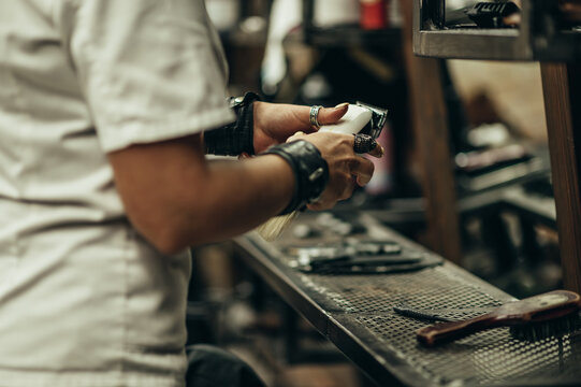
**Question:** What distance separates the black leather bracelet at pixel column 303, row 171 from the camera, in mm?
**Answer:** I'd say 1300 millimeters.

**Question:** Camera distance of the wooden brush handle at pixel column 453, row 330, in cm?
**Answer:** 140.6 centimeters, roughly.

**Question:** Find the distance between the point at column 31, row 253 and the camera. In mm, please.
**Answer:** About 1266 millimeters from the camera.

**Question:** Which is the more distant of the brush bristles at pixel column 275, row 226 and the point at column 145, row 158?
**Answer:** It would be the brush bristles at pixel column 275, row 226.

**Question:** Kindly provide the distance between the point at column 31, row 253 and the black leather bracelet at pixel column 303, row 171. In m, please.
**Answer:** It's about 0.296 meters.

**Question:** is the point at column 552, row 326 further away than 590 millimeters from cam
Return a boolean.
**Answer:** True

